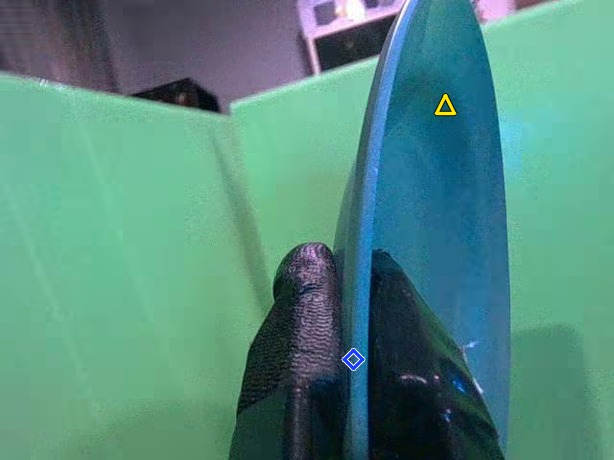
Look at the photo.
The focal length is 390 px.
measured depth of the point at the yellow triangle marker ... 6.5 inches.
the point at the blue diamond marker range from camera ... 2.5 inches.
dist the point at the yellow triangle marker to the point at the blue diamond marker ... 5.3 inches.
